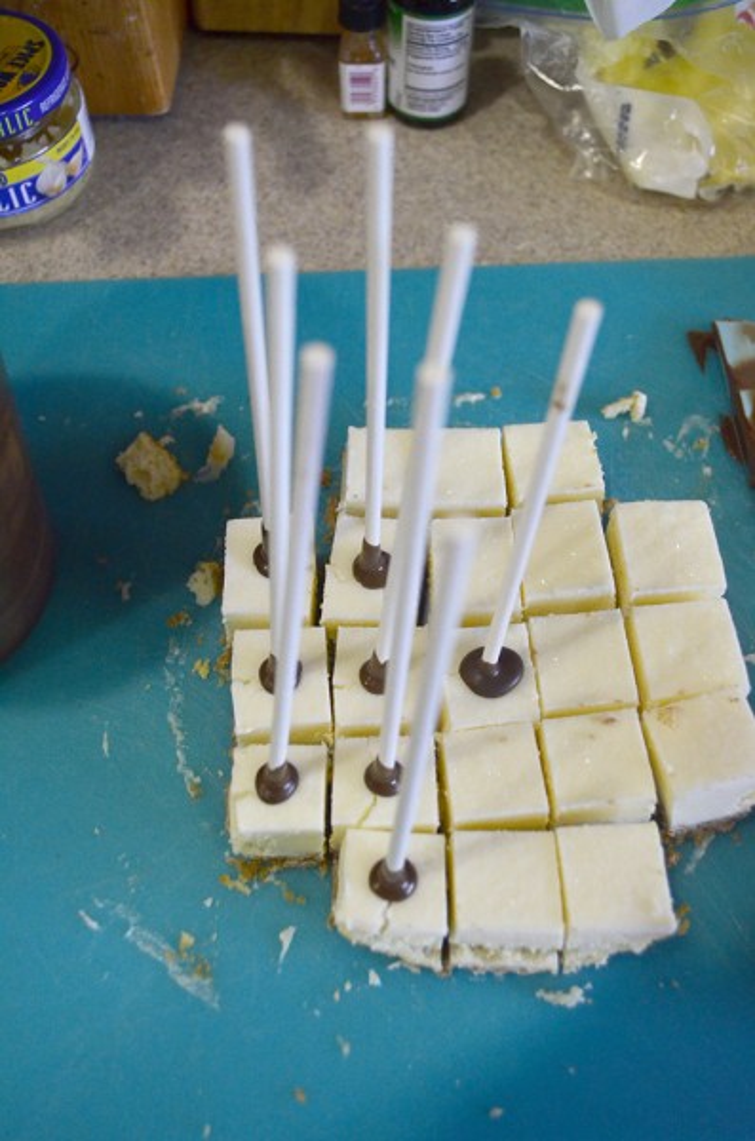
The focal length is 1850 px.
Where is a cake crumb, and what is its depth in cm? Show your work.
Location: (151, 468)
Edges: (130, 444), (174, 493)
Apparent span = sqrt((174 - 130)**2 + (493 - 444)**2) = 66 px
True span ~ 2.1 cm
Distance from the camera = focal length * true span / apparent span = 1850 * 2.1 / 66 = 58.9 cm
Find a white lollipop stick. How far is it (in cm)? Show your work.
Location: (432, 356)
Edges: (379, 660), (463, 227)
Apparent span = sqrt((463 - 379)**2 + (660 - 227)**2) = 441 px
True span ~ 10.5 cm
Distance from the camera = focal length * true span / apparent span = 1850 * 10.5 / 441 = 44.0 cm
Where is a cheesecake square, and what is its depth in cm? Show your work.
Location: (453, 480)
Edges: (345, 470), (503, 474)
Apparent span = sqrt((503 - 345)**2 + (474 - 470)**2) = 158 px
True span ~ 4.9 cm
Distance from the camera = focal length * true span / apparent span = 1850 * 4.9 / 158 = 57.4 cm
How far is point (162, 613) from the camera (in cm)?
57.7
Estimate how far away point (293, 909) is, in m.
0.530
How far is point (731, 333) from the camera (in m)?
0.622
